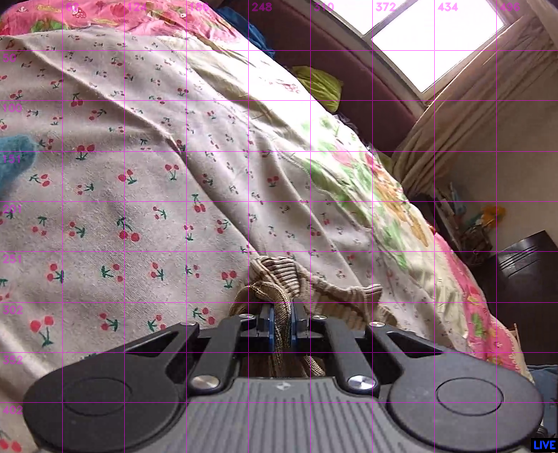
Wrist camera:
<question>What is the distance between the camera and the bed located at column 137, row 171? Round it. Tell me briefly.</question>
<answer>It's 0.18 metres away.</answer>
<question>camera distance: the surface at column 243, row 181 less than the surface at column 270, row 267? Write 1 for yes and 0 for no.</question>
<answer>0</answer>
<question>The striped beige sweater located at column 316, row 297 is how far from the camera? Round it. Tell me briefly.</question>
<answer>Its depth is about 0.25 metres.</answer>
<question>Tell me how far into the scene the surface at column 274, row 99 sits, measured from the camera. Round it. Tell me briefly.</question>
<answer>Looks like 0.58 metres.</answer>
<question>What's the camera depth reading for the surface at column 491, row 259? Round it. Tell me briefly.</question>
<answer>It's 1.18 metres away.</answer>
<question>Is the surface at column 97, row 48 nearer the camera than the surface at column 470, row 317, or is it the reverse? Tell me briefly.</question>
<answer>It looks like the surface at column 97, row 48 is nearer.</answer>
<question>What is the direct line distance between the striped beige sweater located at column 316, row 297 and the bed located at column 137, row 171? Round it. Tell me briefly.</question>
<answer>Somewhere around 0.19 metres.</answer>
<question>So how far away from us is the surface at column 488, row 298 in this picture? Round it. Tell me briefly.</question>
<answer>Approximately 1.03 metres.</answer>
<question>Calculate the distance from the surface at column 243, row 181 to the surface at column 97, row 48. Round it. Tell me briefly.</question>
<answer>About 0.25 metres.</answer>
